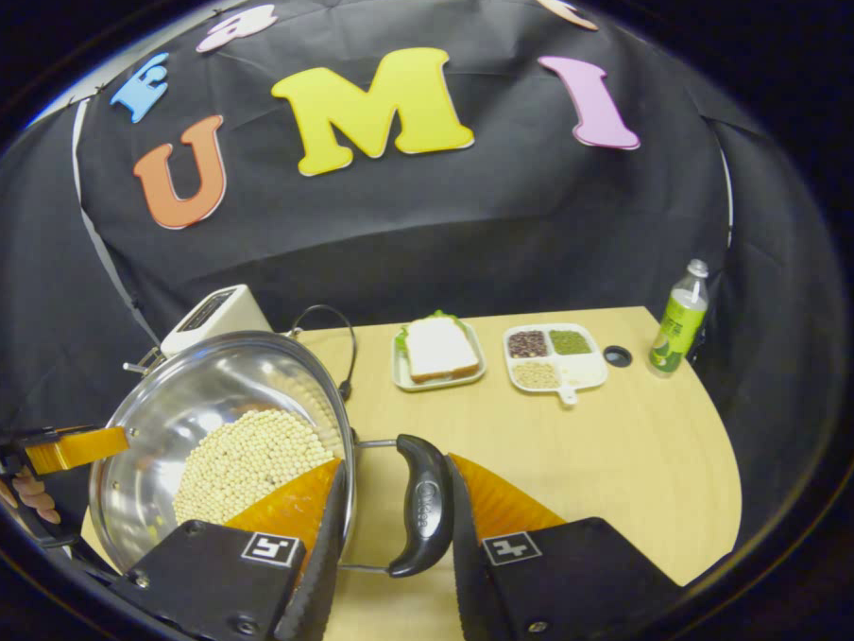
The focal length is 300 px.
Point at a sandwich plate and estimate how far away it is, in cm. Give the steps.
Pixel: (438, 353)
Endpoints: (392, 356), (478, 344)
Size in pixels = √((478 - 392)² + (356 - 344)²) = 87 px
True size ≈ 14.9 cm
Depth = focal length × true size / size in pixels = 300 × 14.9 / 87 = 51.4 cm
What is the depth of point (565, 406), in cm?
37.4
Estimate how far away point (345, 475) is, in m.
0.125
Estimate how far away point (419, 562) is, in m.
0.084
